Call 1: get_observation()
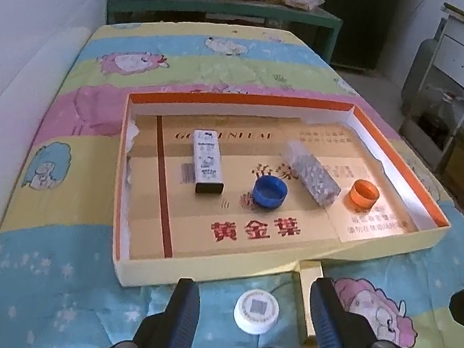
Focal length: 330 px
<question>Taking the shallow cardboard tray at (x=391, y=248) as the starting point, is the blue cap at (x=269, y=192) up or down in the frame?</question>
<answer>up</answer>
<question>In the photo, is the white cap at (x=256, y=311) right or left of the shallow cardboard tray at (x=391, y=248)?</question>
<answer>left</answer>
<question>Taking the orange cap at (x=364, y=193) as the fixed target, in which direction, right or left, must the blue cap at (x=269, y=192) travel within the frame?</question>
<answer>right</answer>
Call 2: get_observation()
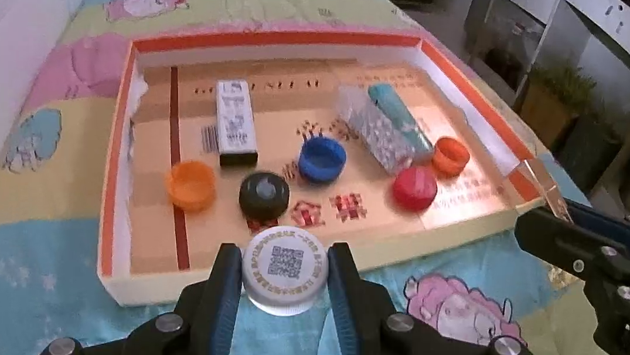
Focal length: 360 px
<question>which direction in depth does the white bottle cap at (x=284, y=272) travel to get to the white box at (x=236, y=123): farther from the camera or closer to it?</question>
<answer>farther</answer>
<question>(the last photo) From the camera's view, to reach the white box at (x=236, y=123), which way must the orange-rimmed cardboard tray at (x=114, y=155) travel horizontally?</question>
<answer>right</answer>
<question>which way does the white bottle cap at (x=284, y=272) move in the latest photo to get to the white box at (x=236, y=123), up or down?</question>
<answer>up</answer>
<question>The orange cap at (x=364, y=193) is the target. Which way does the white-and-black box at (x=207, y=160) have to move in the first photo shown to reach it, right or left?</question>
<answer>right</answer>
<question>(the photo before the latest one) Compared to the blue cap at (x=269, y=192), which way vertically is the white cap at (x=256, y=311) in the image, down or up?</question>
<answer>down</answer>
